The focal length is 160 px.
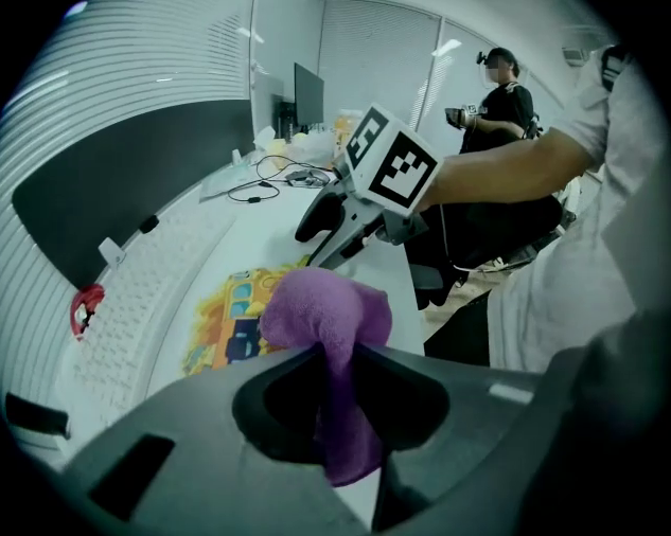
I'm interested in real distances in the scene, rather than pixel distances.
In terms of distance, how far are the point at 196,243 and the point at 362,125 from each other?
26.9 centimetres

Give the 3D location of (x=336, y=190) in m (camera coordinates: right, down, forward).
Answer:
(0.001, -0.104, 0.200)

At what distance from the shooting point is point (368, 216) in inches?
5.94

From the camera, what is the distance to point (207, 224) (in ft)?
0.748

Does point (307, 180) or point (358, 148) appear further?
point (307, 180)

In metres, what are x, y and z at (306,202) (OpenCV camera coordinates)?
(-0.064, -0.146, 0.340)

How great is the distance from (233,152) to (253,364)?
29.19 inches

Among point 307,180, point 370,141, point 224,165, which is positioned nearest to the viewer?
point 370,141

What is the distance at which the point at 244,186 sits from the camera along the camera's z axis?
0.376m

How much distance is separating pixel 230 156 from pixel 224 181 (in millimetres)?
229

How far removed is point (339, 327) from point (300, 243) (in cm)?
18.5

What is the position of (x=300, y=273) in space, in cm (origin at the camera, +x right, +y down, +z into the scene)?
(-2.7, 0.4, 12.0)

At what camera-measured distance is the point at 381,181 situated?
0.120 meters

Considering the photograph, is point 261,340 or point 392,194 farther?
point 261,340

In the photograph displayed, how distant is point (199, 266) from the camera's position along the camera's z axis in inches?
7.77

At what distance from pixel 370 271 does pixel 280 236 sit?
159 mm

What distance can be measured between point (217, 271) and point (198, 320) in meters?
0.076

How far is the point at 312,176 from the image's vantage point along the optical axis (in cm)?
37.2

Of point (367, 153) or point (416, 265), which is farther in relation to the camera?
point (416, 265)

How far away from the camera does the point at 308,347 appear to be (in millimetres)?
92

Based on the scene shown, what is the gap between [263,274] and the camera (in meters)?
0.209

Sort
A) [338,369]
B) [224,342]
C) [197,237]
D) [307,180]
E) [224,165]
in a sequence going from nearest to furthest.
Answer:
1. [338,369]
2. [224,342]
3. [197,237]
4. [307,180]
5. [224,165]

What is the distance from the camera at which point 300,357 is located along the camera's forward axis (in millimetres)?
77
